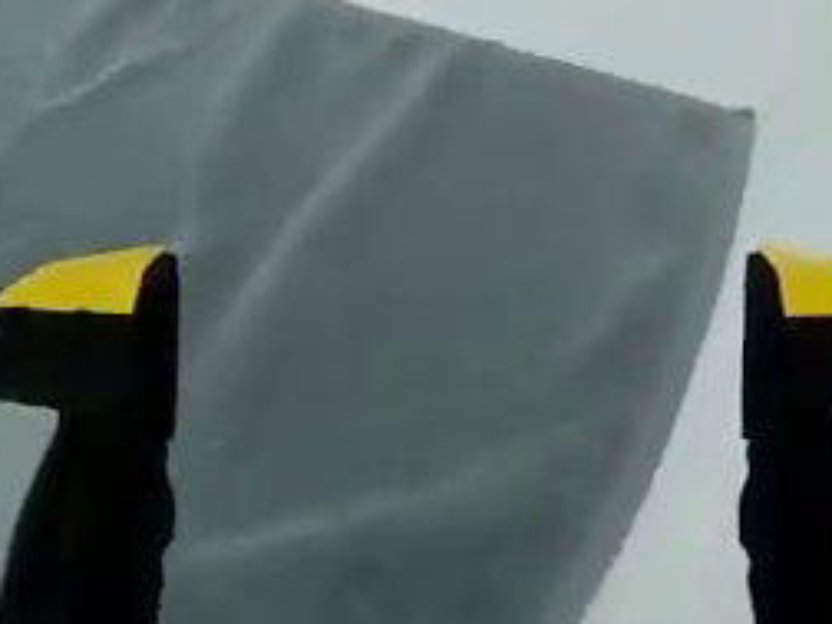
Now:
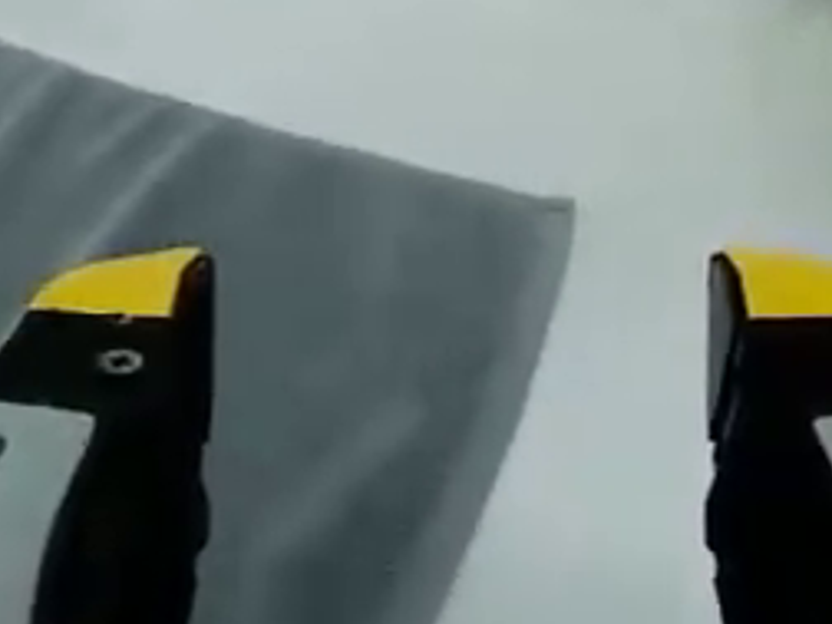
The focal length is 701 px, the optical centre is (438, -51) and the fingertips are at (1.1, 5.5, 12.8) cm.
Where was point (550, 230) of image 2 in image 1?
[737, 131]
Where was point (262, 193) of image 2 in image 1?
[513, 97]
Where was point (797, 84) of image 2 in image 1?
out of view
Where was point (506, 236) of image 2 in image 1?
[703, 134]
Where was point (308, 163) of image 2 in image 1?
[545, 76]
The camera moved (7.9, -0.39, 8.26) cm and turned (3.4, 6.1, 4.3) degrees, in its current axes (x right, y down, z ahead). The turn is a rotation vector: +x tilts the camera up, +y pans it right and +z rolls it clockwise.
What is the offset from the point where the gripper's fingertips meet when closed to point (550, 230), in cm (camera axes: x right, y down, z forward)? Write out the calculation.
Same point in image 1: (737, 131)
Lens distortion: too large to triangulate
Estimated depth ≈ 23.9 cm
Right of the camera ≈ 4.1 cm
Down from the camera ≈ 10.3 cm
Offset = (right, down, depth) - fingertips = (4.1, 10.3, 23.9) - (1.1, 5.5, 12.8) = (3.0, 4.8, 11.1) cm
If I closed now, would that point be between the fingertips? no
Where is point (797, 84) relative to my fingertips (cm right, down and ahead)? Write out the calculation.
Same point in image 1: out of view, so can't triangulate
Estimated depth ≈ 28.9 cm
Right of the camera ≈ 16.5 cm
Down from the camera ≈ 6.2 cm
Offset = (right, down, depth) - fingertips = (16.5, 6.2, 28.9) - (1.1, 5.5, 12.8) = (15.4, 0.7, 16.1) cm
If I closed now, would that point be between the fingertips? no
